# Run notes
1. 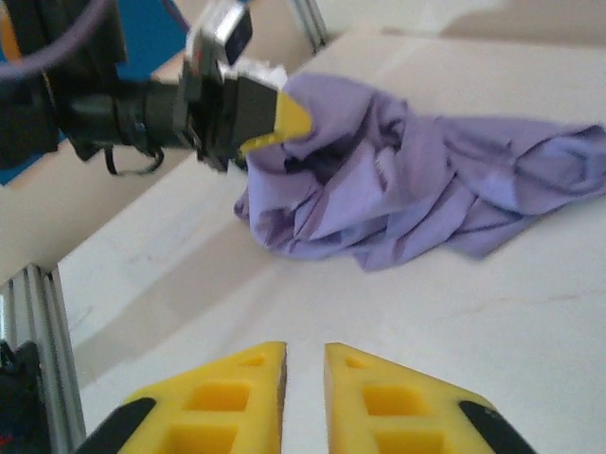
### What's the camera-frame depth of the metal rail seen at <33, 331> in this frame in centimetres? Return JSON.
{"result_cm": 53.4}

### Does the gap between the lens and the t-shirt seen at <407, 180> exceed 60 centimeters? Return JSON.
{"result": false}

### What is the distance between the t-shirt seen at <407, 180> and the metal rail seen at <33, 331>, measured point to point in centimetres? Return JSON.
{"result_cm": 55.7}

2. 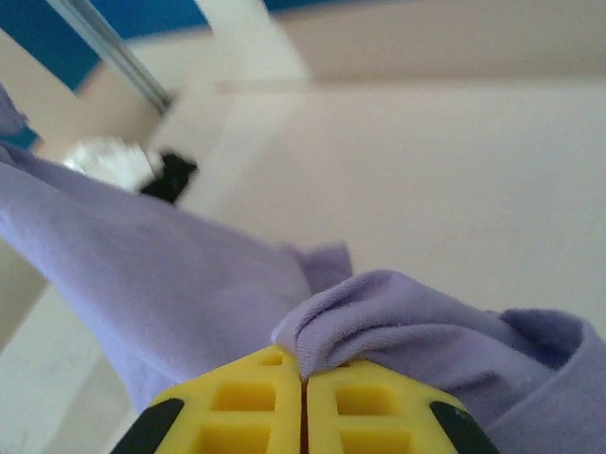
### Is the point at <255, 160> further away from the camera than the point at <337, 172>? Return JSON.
{"result": true}

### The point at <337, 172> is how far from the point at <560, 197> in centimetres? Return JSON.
{"result_cm": 26.5}

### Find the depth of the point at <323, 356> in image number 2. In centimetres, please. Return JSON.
{"result_cm": 7.5}

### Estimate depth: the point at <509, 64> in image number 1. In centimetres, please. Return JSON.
{"result_cm": 47.1}

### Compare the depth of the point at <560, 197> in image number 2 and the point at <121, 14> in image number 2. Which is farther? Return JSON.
{"result": "point at <121, 14> in image number 2"}

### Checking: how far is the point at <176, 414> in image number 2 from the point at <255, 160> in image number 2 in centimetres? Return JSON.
{"result_cm": 56.8}

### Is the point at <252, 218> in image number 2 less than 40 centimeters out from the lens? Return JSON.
{"result": false}

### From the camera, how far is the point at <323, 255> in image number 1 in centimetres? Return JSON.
{"result_cm": 39.6}

